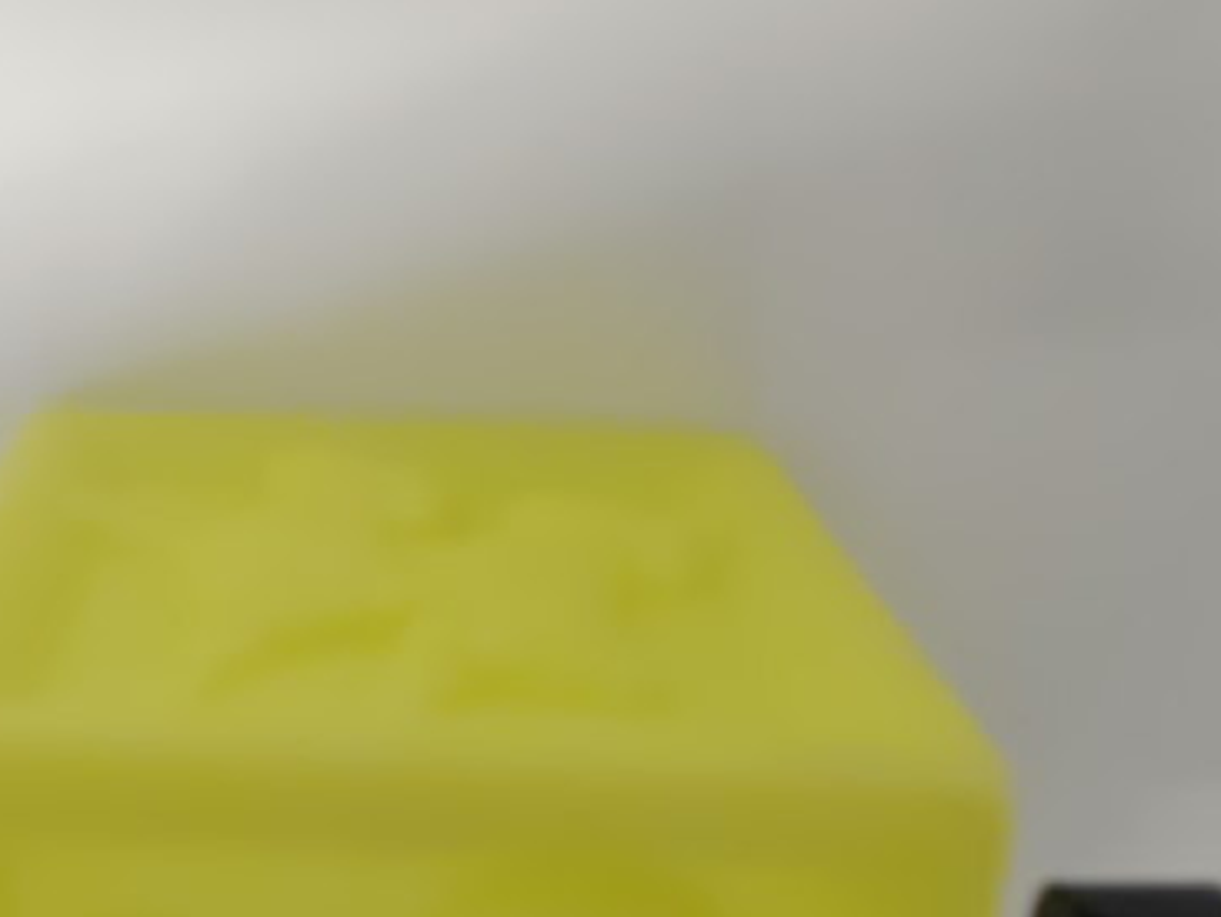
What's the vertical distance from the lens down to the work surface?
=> 12.2 cm
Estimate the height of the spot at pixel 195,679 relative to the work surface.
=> 4.5 cm
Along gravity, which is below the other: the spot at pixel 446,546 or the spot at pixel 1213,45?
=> The spot at pixel 1213,45
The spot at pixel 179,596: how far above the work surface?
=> 3.5 cm
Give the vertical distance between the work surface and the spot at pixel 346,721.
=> 4.8 cm
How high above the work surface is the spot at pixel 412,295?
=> 0.0 cm
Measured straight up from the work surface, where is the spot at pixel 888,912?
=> 5.0 cm
